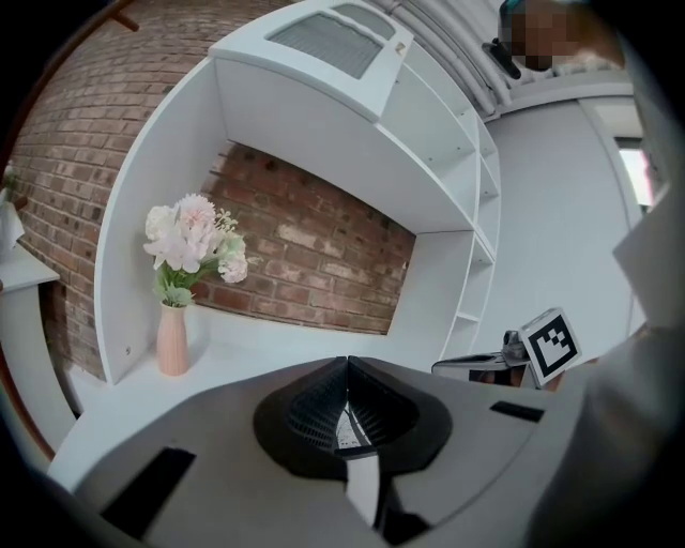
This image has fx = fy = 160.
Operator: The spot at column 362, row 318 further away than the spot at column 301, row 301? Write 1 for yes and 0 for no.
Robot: 1
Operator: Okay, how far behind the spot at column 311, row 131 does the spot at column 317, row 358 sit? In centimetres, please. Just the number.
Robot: 21.4
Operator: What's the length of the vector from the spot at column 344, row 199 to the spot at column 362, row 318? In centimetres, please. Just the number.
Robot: 44.6
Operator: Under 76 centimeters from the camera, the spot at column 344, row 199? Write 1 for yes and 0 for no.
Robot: 1
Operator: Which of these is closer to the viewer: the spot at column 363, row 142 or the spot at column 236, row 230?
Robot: spot at column 363, row 142
